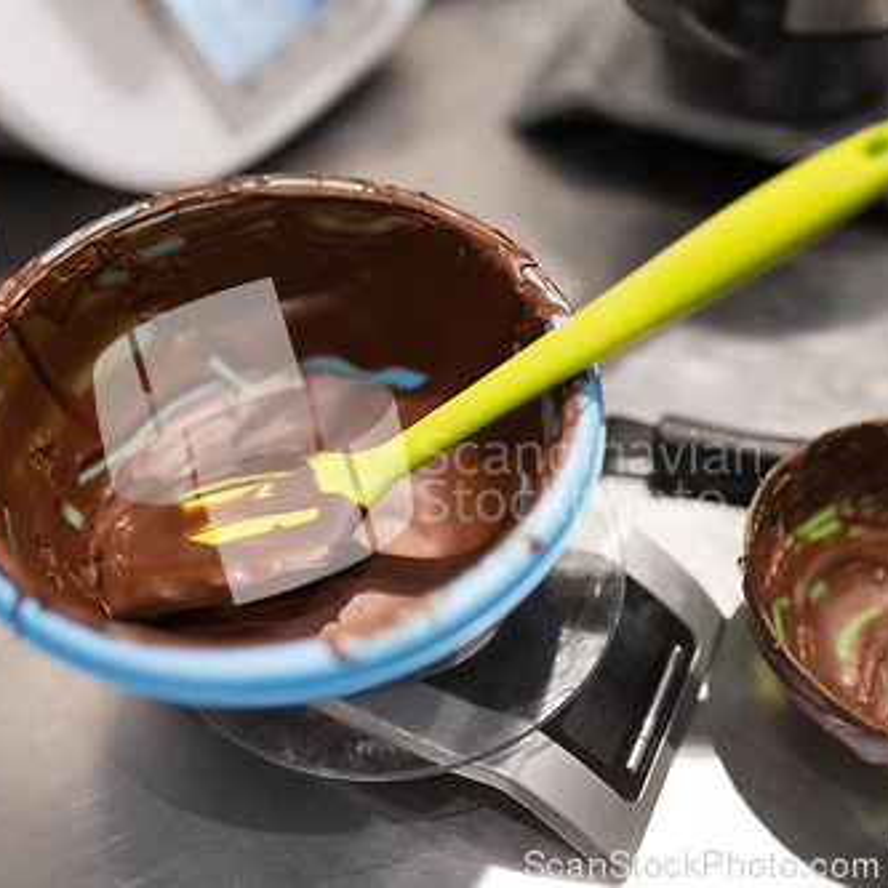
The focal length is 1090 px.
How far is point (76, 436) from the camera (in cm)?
39.4
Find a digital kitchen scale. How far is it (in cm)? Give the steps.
Pixel: (534, 697)
Edge pixels: (252, 750), (721, 628)
Size in the image = √((721 - 252)² + (750 - 628)²) = 485 px
Actual size ≈ 17.1 cm
Distance = focal length × actual size / size in the image = 1090 × 17.1 / 485 = 38.4 cm
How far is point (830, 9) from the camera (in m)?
0.46
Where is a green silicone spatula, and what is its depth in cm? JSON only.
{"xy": [625, 310], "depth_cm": 33.2}
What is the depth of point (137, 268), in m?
0.39
